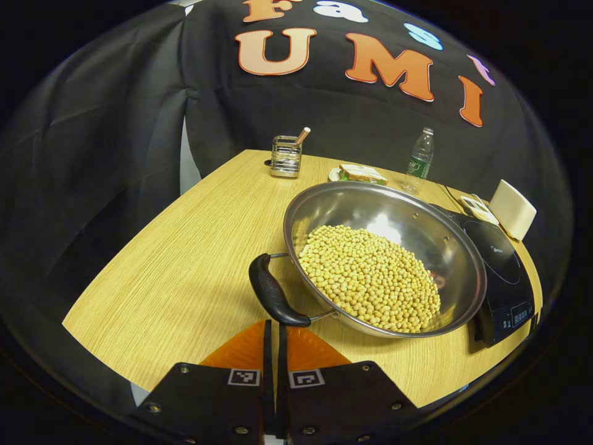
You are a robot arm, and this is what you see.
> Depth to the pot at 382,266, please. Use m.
0.243 meters
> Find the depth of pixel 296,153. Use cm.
45.4 centimeters
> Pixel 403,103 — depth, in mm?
552 millimeters
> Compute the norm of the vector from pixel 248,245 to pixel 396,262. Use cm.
21.4 centimeters
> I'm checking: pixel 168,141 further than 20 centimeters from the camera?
yes
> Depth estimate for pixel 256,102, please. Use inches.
24.7 inches
